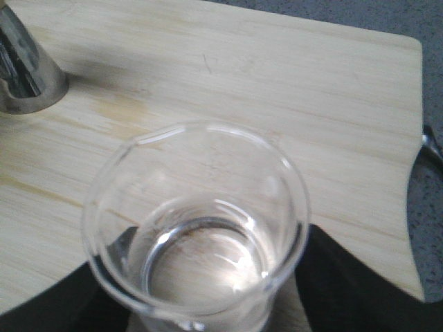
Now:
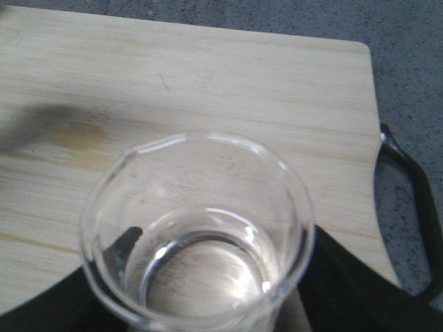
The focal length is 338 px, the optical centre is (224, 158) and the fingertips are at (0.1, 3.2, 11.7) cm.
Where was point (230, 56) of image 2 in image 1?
[275, 42]
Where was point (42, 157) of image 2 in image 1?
[87, 125]
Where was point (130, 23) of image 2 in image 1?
[179, 2]
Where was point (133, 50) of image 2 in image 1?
[180, 28]
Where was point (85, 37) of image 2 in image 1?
[135, 12]
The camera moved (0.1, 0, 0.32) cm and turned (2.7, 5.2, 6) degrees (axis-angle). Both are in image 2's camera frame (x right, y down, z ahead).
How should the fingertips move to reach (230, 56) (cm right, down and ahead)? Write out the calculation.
Same point in image 1: (275, 42)
Lens distortion: small
Without the rotation = (275, 42) rotated by (-2.7, -5.2, -6) degrees = (232, 57)
Parallax in x = 232 - 230 = 2 px, too small to triangulate
Depth ~ 22.0 cm
Right of the camera = (x - centre x) * depth / focal length = (230 - 224) * 22.0 / 338 = 0.4 cm
Down from the camera = (y - centre y) * depth / focal length = (56 - 158) * 22.0 / 338 = -6.6 cm
Offset = (right, down, depth) - fingertips = (0.4, -6.6, 22.0) - (0.1, 3.2, 11.7) = (0.3, -9.8, 10.3) cm
Would the fingertips close on that exact spot? no
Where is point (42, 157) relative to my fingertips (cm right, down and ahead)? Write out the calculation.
Same point in image 1: (87, 125)
Lens distortion: small
Without the rotation = (87, 125) rotated by (-2.7, -5.2, -6) degrees = (48, 157)
Parallax in x = 48 - 42 = 6 px, too small to triangulate
Depth ~ 15.8 cm
Right of the camera = (x - centre x) * depth / focal length = (42 - 224) * 15.8 / 338 = -8.5 cm
Down from the camera = (y - centre y) * depth / focal length = (157 - 158) * 15.8 / 338 = 0.0 cm
Offset = (right, down, depth) - fingertips = (-8.5, 0.0, 15.8) - (0.1, 3.2, 11.7) = (-8.6, -3.2, 4.1) cm
Would the fingertips close on that exact spot? no
